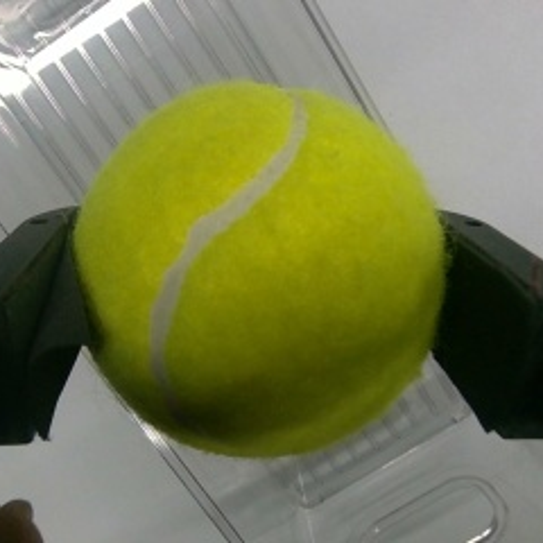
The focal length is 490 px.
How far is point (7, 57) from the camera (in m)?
0.185
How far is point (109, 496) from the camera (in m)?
0.226
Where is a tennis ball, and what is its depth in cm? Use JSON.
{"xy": [256, 234], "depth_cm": 6.0}
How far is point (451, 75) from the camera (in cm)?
18.8
